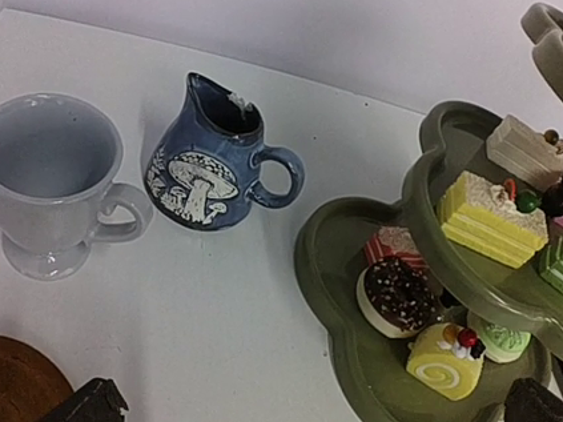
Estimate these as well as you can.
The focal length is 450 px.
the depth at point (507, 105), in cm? 67.8cm
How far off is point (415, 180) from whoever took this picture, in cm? 26.7cm
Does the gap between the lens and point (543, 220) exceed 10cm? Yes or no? Yes
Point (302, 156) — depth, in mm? 470mm
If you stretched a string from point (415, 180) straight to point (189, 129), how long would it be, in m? 0.161m
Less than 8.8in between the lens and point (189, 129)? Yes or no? No
